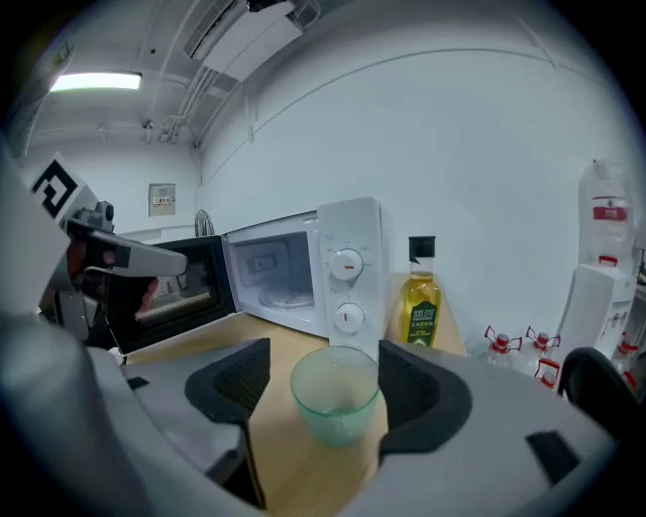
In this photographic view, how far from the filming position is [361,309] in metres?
0.195

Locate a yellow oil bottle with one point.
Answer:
[421, 298]

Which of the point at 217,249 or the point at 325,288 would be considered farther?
the point at 217,249

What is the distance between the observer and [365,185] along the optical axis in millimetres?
789

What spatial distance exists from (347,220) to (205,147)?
10.361 ft

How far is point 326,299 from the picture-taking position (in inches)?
8.71

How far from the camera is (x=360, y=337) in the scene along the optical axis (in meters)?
0.204

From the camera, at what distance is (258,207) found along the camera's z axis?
1297mm

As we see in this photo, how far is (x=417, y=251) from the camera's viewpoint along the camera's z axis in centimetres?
16.7

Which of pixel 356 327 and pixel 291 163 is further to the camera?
pixel 291 163

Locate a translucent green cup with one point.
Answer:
[335,393]

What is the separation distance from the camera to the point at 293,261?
62.7 centimetres

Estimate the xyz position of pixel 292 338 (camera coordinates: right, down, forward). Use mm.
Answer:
(-64, 159, 299)

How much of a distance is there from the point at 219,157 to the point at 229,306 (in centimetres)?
224.0

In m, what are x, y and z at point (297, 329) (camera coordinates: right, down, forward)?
(-0.055, 0.144, 0.312)

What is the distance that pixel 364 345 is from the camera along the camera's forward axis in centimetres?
20.4

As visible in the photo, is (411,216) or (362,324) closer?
(362,324)

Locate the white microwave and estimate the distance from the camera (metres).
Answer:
(303, 267), 0.610 metres

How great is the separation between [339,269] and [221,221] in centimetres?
213.4

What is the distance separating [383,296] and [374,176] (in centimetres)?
79.8
